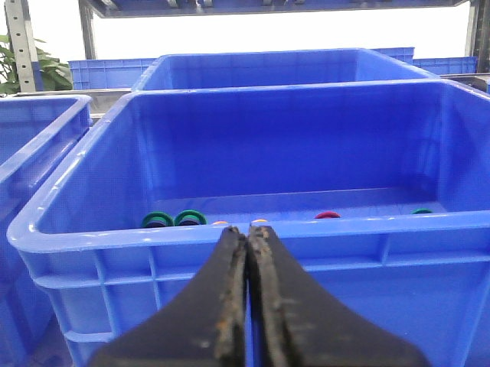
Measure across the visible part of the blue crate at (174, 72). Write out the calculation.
True span ≈ 42.1 cm
Edge pixels: (144, 73), (406, 63)
Span in the image = sqrt((406 - 144)^2 + (73 - 63)^2) = 262 px
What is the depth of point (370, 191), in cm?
55.0
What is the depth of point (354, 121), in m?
0.509
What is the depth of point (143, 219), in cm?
44.3
